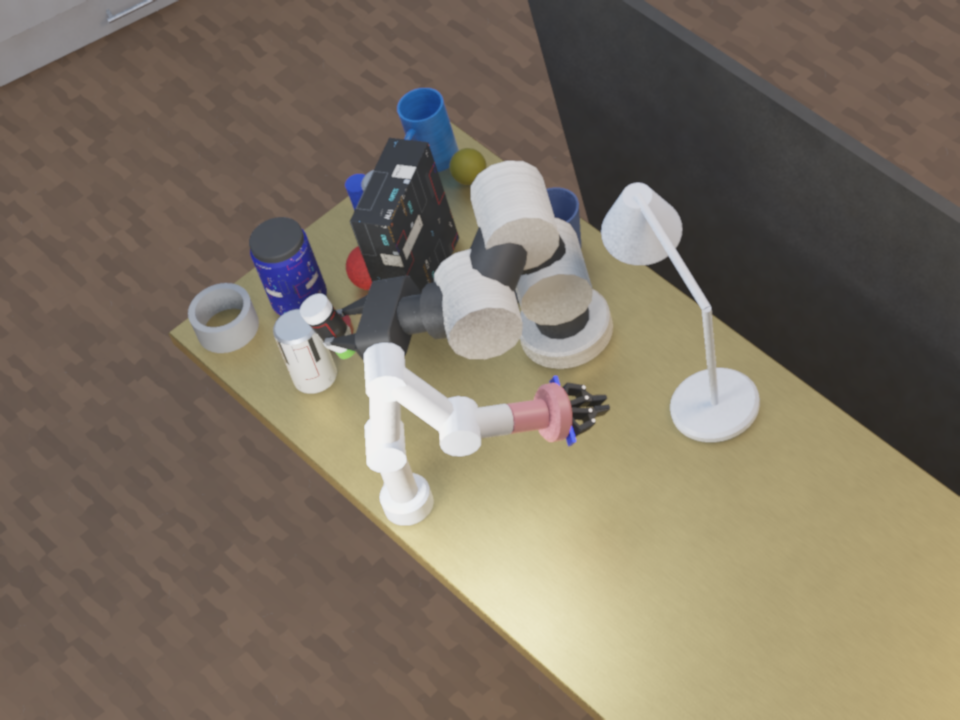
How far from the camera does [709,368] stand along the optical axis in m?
3.984

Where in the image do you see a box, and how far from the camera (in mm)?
(404, 215), 4201 mm

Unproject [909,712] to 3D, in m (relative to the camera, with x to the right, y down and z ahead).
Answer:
(0.549, 0.450, 3.722)

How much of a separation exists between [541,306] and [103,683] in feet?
4.064

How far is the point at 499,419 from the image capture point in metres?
3.876

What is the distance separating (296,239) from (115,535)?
1018 millimetres

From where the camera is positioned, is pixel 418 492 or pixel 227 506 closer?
pixel 418 492

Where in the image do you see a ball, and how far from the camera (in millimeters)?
(467, 165), 4430 millimeters

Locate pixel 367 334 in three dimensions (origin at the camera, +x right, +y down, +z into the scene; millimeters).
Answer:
(-156, -35, 4048)

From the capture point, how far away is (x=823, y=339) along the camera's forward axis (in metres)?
4.480

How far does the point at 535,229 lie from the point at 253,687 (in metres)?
1.198

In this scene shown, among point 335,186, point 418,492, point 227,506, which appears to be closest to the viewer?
point 418,492

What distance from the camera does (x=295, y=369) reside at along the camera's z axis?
4230mm

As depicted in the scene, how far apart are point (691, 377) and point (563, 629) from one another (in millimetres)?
436

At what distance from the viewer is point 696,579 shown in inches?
154.39

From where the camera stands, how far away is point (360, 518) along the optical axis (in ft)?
16.423

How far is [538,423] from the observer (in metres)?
3.903

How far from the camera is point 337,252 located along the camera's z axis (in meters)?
4.442

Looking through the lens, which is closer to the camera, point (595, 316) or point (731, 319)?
point (595, 316)
